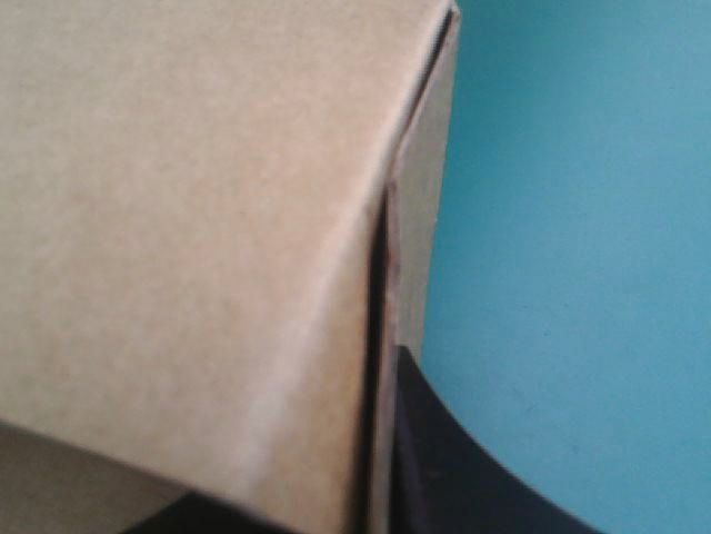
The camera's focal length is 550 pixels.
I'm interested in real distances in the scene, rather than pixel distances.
need distance pixel (x=536, y=95) to pixel (x=574, y=283) 11.1 centimeters
Using depth, how far is pixel (x=313, y=429) from pixel (x=648, y=359)? 20.9 centimeters
Compared with pixel (x=313, y=429), is pixel (x=536, y=95) farther from the camera? Yes
I want to know how far pixel (x=574, y=283) is from the camera. 24.8 centimeters
Range to pixel (x=669, y=96)? 28.8 centimeters
I'm checking: pixel (x=648, y=359) further than 10 centimeters from the camera? Yes
